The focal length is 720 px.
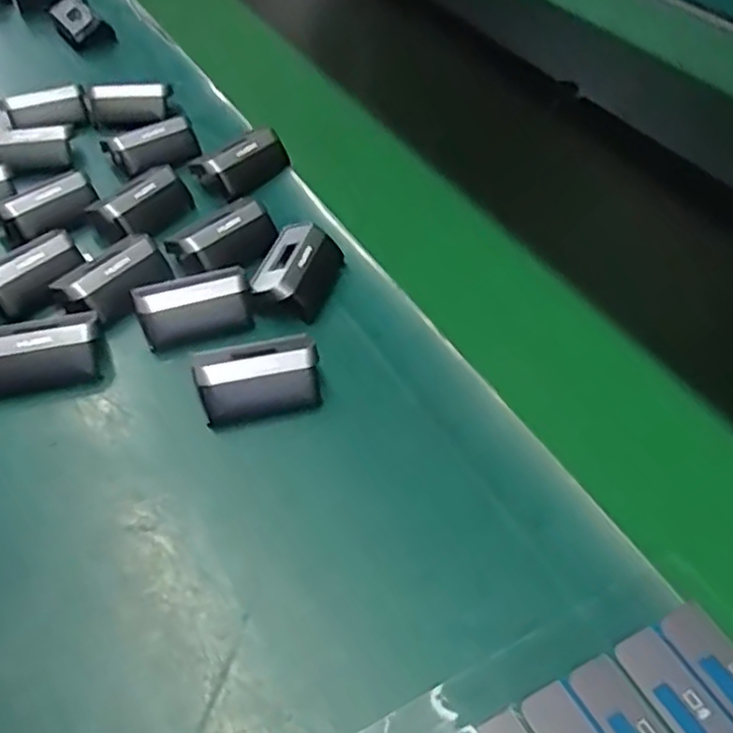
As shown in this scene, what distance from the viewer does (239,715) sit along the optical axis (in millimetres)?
301

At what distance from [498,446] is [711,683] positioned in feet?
0.488

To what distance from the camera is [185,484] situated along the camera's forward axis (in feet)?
1.251

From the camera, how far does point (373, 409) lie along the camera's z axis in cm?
42.2

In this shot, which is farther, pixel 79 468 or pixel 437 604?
pixel 79 468

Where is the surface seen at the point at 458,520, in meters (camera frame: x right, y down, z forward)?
(0.047, 0.080, 0.377)

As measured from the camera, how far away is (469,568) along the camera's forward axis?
1.176 feet

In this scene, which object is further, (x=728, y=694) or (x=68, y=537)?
(x=68, y=537)

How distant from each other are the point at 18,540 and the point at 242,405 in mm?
139

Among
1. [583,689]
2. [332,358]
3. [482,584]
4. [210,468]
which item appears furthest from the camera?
[332,358]

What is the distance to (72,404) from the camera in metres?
0.418

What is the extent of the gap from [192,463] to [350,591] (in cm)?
11.3

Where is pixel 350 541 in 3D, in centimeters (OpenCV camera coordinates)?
(-0.9, 9.0, 36.6)

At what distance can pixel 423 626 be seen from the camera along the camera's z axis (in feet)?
1.106

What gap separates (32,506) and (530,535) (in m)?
0.262

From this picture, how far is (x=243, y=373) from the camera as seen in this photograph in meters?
0.410

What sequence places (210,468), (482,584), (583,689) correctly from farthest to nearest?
1. (210,468)
2. (482,584)
3. (583,689)

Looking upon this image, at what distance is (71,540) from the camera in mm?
356

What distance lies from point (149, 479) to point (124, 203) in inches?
9.17

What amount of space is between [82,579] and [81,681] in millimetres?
53

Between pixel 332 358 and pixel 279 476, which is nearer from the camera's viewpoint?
pixel 279 476

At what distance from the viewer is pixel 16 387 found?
419mm

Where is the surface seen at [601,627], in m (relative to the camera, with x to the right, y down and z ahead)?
(0.108, 0.122, 0.340)
